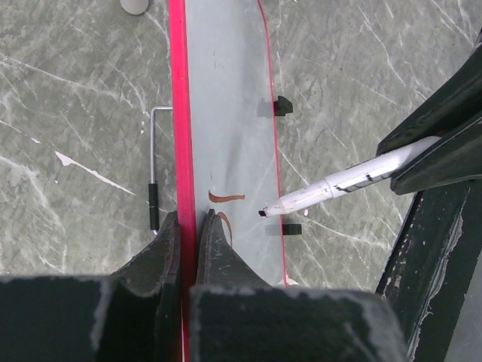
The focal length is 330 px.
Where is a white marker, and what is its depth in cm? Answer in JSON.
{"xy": [375, 170], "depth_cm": 13.2}
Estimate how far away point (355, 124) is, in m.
0.444
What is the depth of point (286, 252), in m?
0.405
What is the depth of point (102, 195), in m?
0.370
